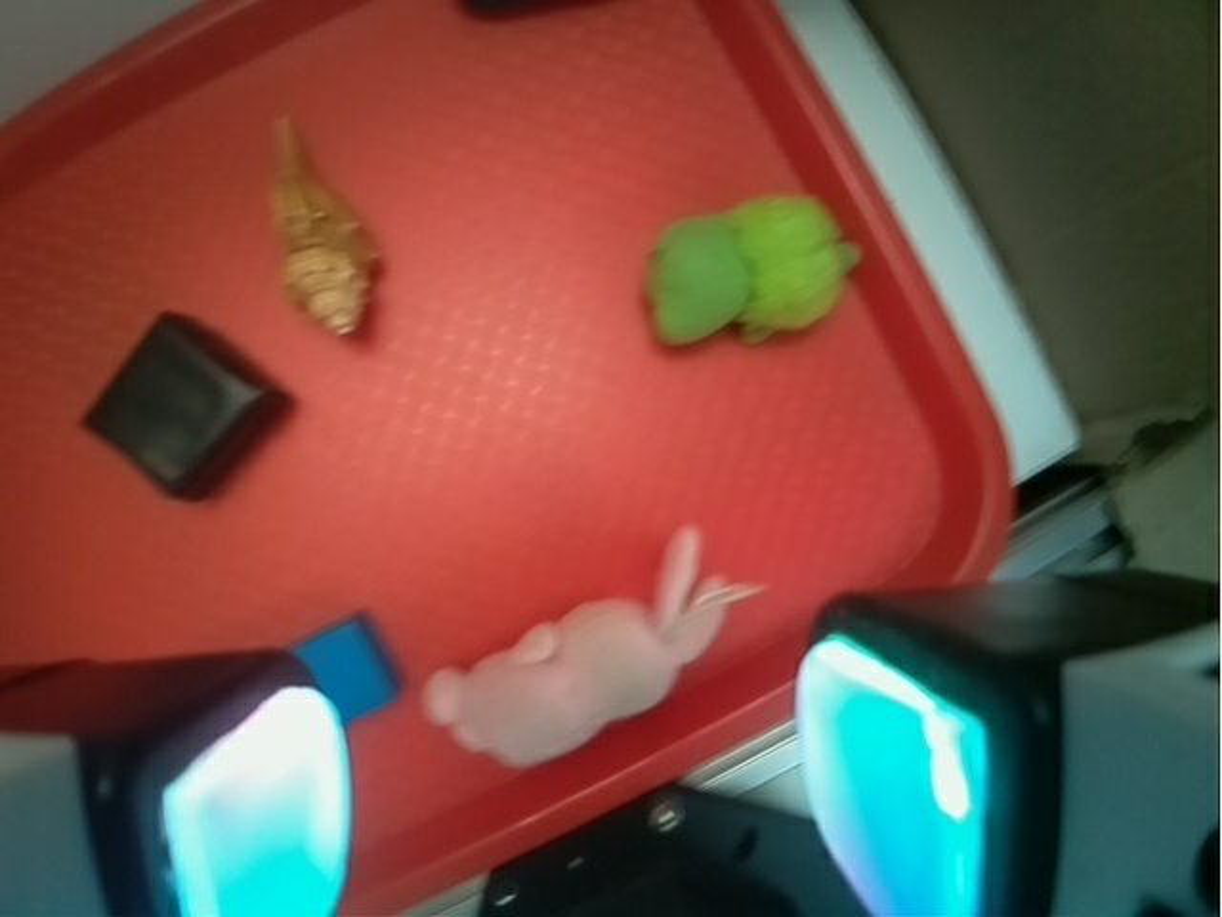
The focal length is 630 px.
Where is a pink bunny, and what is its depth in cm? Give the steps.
Location: (575, 669)
Edge pixels: (456, 741), (730, 581)
Apparent size = sqrt((730 - 456)^2 + (741 - 581)^2) = 317 px
True size ≈ 9.9 cm
Depth = focal length * true size / apparent size = 630 * 9.9 / 317 = 19.7 cm
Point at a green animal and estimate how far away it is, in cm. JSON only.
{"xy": [749, 264], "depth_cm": 18.9}
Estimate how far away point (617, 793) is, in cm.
20.5
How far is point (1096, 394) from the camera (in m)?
0.218
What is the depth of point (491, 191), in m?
0.216
